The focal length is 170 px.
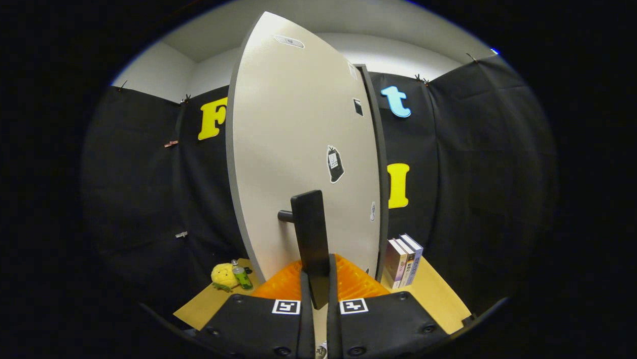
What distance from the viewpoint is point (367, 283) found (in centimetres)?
8.2

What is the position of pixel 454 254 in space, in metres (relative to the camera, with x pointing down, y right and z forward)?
(0.479, 0.781, 0.611)

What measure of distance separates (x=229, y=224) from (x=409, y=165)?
3.527 feet

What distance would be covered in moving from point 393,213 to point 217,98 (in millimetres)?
1337

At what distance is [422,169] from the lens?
82.6 cm

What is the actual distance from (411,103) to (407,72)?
13.18 inches

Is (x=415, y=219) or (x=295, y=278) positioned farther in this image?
(x=415, y=219)

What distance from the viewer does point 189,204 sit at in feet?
2.529

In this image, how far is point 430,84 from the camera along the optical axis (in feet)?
2.388

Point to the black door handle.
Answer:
(311, 241)

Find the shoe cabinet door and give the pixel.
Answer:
(297, 149)

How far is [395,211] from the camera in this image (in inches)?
34.20

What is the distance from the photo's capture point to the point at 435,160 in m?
0.803

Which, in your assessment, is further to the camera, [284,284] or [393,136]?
[393,136]

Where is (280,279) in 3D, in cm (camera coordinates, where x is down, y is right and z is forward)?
(8.0, -2.7, 9.5)

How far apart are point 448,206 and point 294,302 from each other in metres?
1.021

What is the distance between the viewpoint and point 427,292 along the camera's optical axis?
379 millimetres

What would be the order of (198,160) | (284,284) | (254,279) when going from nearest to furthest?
(284,284) → (254,279) → (198,160)

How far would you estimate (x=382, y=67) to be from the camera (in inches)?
32.55
